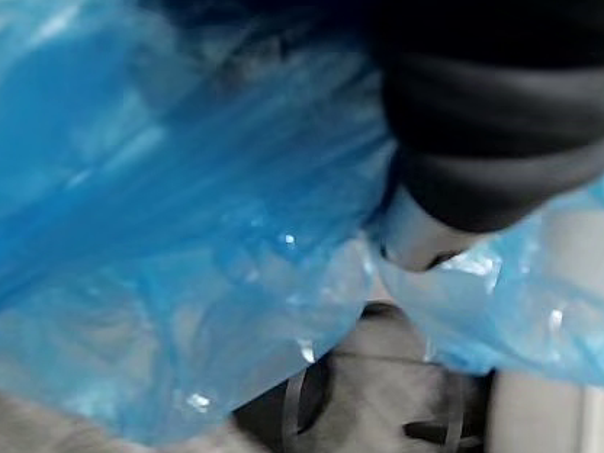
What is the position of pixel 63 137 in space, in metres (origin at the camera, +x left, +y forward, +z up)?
(0.049, 0.093, 0.018)

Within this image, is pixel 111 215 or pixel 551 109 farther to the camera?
pixel 111 215

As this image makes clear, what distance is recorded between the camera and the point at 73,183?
0.312 feet

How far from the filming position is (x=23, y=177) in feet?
0.33

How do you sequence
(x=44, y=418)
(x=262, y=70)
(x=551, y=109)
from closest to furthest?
(x=551, y=109) → (x=262, y=70) → (x=44, y=418)

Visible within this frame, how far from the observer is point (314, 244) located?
0.11 m

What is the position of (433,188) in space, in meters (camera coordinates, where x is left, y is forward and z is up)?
(-0.020, 0.064, 0.006)

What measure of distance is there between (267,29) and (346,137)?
23 mm

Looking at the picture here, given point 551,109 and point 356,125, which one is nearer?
point 551,109

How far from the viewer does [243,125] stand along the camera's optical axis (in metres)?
0.08

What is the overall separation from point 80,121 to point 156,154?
0.70 inches

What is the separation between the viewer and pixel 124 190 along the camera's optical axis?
9.3 centimetres

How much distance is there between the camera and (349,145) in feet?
0.27

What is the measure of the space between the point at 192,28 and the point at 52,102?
0.115ft

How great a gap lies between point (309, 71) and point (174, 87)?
0.087ft

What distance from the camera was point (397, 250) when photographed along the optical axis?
0.303 feet

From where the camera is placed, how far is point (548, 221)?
0.419ft

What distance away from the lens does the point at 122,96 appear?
0.288ft

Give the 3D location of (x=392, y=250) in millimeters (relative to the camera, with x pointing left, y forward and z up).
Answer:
(-20, 94, -5)

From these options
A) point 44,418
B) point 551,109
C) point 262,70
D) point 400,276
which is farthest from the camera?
point 44,418

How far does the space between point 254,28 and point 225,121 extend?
0.02 m

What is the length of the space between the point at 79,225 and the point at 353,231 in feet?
0.20

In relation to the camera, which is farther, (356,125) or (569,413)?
(569,413)
